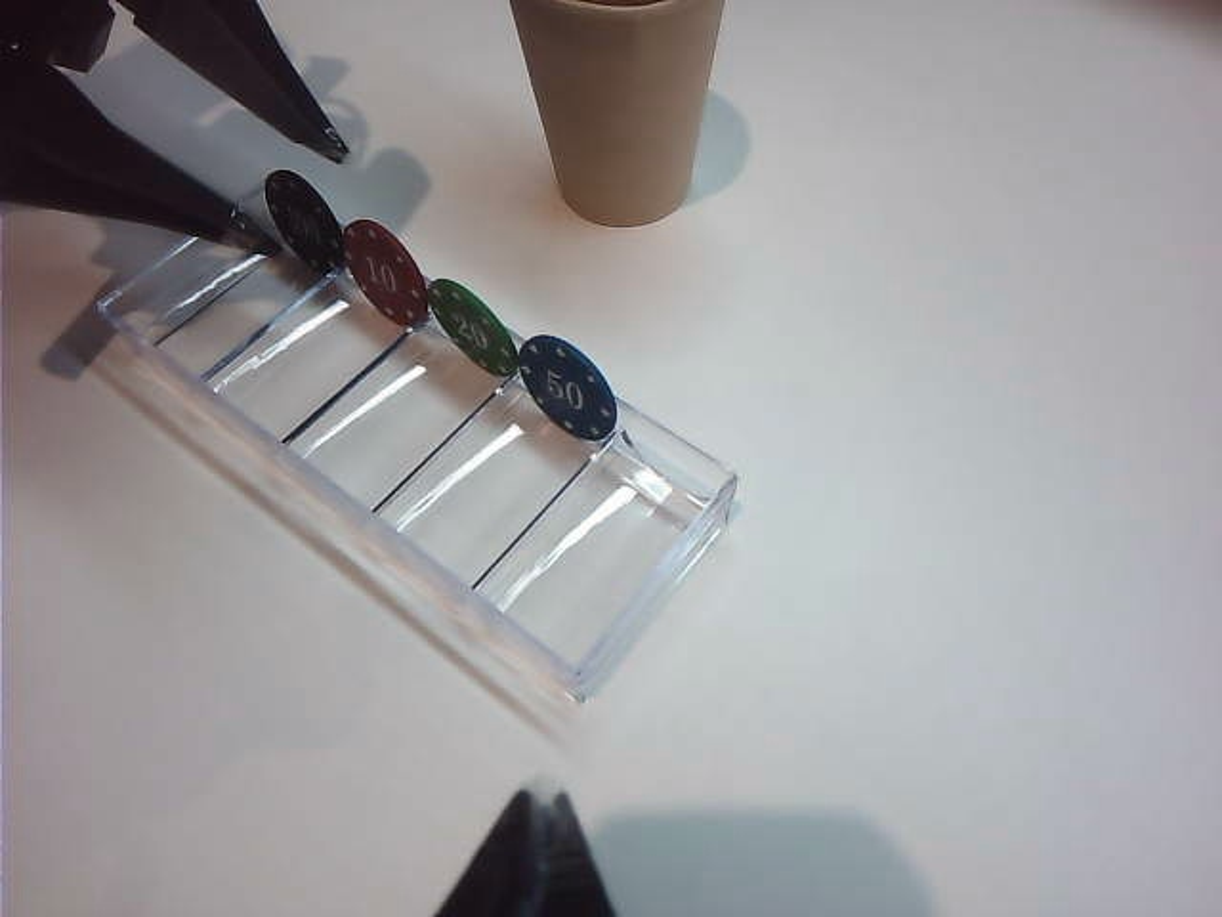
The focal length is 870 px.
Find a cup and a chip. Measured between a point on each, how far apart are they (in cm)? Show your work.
Cup: at (617, 67), depth: about 26.6 cm
Chip: at (562, 377), depth: about 26.5 cm
Offset across the image: about 9.6 cm
Depth offset = 26.6 - 26.5 = 0.1 cm
Straight-line distance = sqrt(offset across the image^2 + depth offset^2) = sqrt(9.6^2 + 0.1^2) = 9.6 cm
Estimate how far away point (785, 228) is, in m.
0.328
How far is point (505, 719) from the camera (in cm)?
23.8
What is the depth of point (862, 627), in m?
0.248
